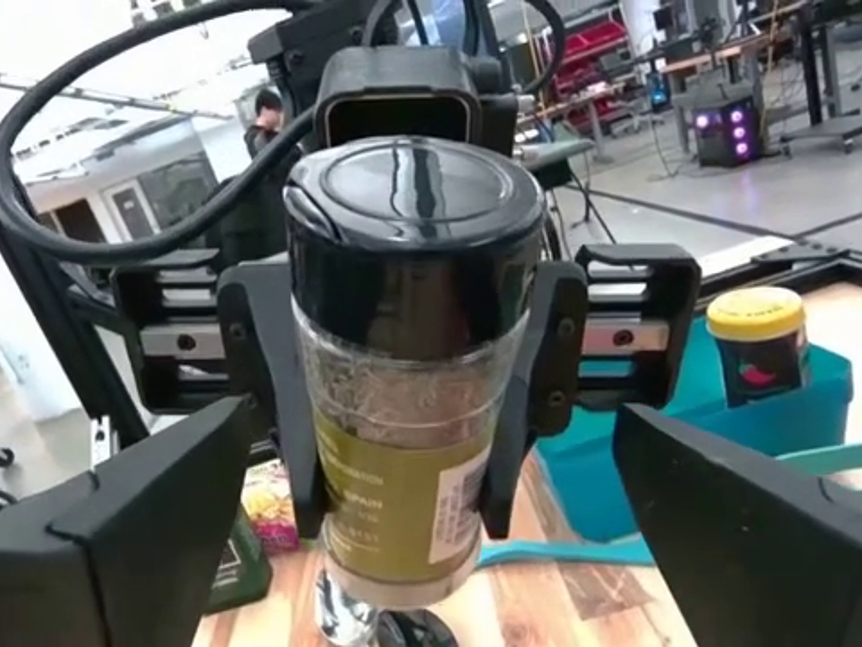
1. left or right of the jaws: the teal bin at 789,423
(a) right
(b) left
(a) right
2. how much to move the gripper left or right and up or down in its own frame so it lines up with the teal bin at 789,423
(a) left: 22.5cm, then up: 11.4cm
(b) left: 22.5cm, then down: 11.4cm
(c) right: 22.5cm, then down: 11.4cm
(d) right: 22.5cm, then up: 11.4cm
(c) right: 22.5cm, then down: 11.4cm
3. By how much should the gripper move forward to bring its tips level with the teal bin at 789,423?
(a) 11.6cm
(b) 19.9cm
(b) 19.9cm
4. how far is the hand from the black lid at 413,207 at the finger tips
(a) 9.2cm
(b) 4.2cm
(b) 4.2cm
